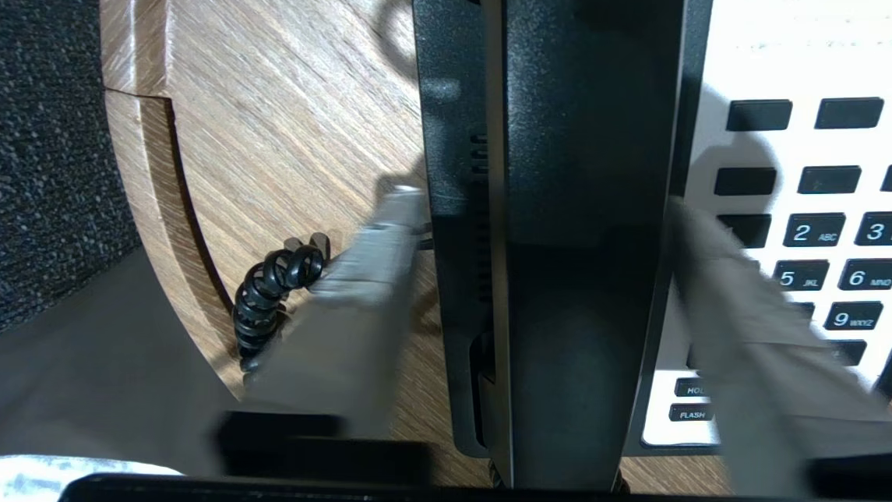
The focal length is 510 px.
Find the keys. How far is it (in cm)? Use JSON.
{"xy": [823, 234], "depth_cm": 14.0}
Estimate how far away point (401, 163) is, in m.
0.18
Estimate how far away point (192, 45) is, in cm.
16.7
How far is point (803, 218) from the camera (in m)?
0.14
